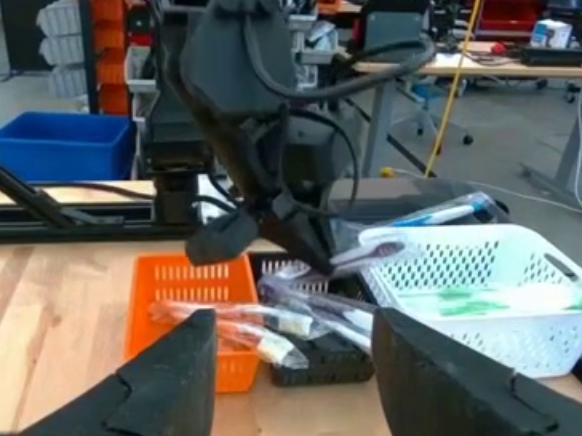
### If every pixel's y were replaced by height minus y, which side would the orange basket @ (167,278) land on, left or right?
left

### Which way should the wrist camera pan, right or left, to push the orange basket @ (167,278) out of the image soonest?
right

